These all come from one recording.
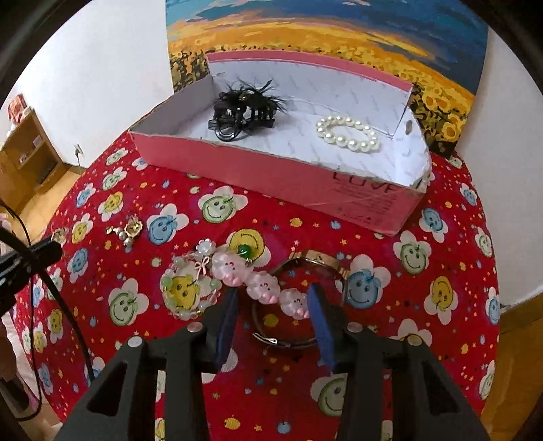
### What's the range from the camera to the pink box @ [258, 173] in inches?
5.7 inches.

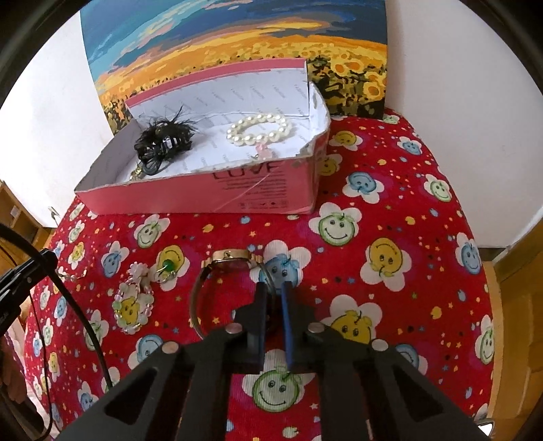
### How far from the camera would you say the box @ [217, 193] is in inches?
5.6 inches.

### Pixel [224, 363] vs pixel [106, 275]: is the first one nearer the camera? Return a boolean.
True

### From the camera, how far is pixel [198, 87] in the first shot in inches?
9.0 inches.

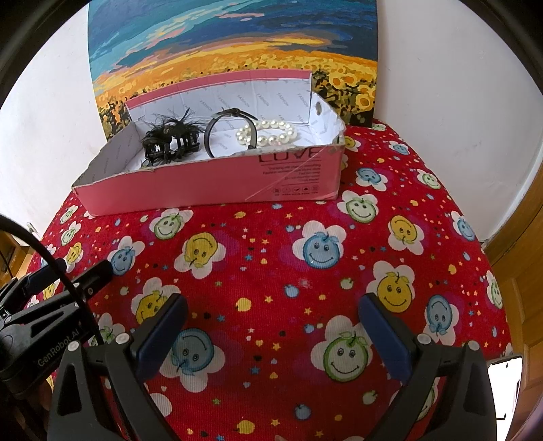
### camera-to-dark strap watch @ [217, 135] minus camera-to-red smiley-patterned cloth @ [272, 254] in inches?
4.8 inches.

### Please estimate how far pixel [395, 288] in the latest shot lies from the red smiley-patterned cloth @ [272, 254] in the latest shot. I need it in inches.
3.5 inches.

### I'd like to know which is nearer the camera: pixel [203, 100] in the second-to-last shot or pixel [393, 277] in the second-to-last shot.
Pixel [393, 277] in the second-to-last shot.

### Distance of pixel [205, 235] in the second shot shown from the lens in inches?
6.2 inches.

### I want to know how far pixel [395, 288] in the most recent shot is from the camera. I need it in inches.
4.6 inches.

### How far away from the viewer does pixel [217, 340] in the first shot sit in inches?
2.8 inches.

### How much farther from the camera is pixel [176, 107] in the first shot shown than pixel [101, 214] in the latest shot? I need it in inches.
1.5 inches.

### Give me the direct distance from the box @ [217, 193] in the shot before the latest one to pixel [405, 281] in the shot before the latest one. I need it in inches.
5.6 inches.

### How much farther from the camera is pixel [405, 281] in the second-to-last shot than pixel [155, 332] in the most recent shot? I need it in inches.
1.7 inches.

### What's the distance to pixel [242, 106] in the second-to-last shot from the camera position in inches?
9.2 inches.

